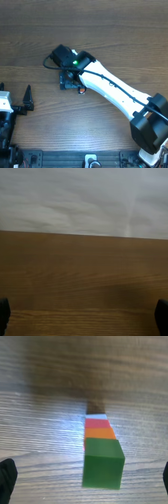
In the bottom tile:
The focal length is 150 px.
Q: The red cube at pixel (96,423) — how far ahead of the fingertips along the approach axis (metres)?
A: Roughly 0.063 metres.
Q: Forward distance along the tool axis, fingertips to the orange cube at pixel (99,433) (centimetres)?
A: Roughly 3.7 centimetres.
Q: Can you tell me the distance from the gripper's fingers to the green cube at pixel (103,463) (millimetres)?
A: Roughly 10 millimetres.
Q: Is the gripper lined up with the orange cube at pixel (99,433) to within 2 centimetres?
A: Yep.
